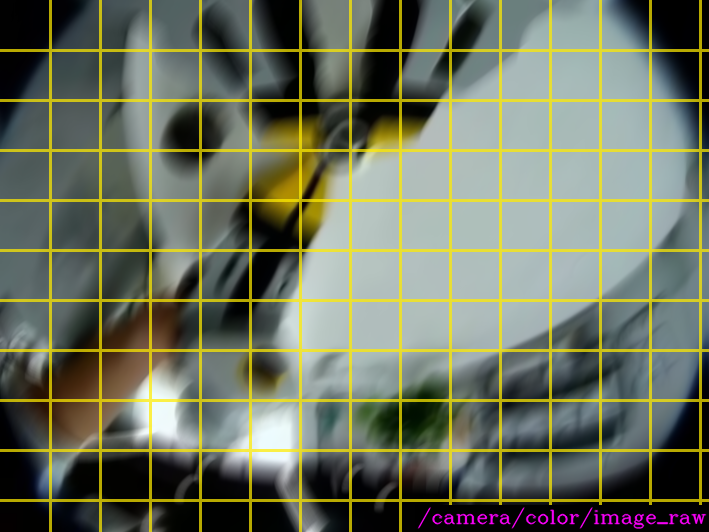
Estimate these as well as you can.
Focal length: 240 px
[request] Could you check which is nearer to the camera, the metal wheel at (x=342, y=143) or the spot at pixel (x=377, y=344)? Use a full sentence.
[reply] For the metal wheel at (x=342, y=143) versus the spot at pixel (x=377, y=344), closer to the camera is the metal wheel at (x=342, y=143).
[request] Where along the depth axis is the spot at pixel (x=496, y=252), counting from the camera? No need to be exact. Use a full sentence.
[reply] In camera coordinates, the spot at pixel (x=496, y=252) has a depth of 9 in.
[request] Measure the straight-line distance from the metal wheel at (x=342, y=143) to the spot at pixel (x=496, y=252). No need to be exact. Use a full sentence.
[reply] The real-world distance between the metal wheel at (x=342, y=143) and the spot at pixel (x=496, y=252) is approximately 9 in.
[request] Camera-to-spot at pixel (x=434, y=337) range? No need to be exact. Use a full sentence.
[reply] Relative to the camera, the spot at pixel (x=434, y=337) sits at a depth of 19 in.
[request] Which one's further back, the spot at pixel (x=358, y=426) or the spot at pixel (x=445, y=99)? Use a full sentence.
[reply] Ranking the spot at pixel (x=358, y=426) and the spot at pixel (x=445, y=99) by depth, the farther comes out as the spot at pixel (x=358, y=426).
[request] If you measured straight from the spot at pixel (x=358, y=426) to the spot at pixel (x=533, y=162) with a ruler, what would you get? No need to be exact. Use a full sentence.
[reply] Going straight from the spot at pixel (x=358, y=426) to the spot at pixel (x=533, y=162) covers 198 in.
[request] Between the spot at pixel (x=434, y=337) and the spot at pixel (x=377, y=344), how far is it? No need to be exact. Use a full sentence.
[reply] The direct distance between the spot at pixel (x=377, y=344) and the spot at pixel (x=434, y=337) works out to 5 in.
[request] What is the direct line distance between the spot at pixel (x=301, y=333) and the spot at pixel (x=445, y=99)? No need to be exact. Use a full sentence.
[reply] The segment joining the spot at pixel (x=301, y=333) and the spot at pixel (x=445, y=99) has a length of 16 in.
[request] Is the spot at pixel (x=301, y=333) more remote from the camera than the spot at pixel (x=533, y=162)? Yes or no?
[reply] yes
